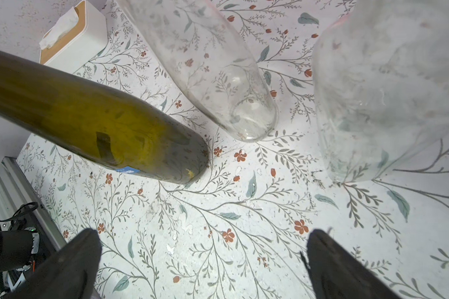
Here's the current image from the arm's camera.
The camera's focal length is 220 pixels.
Question: Operator question: how far should I jog the arm left/right and up/down to center on the dark olive bottle at <90, 118>?
Answer: 9.0 centimetres to the left, 0.9 centimetres up.

Question: My fingers vs the blue label at <132, 170>: how far apart, left to right?
Answer: 7.1 centimetres to the left.

Question: How much further along its pointing direction must the tool tip go to reach the level of the dark olive bottle at <90, 118>?
Answer: 9.4 centimetres.

Question: Would a 5.6 centimetres advance of the TCP along its approach vector fall short of the blue label at <132, 170>?
Answer: Yes.

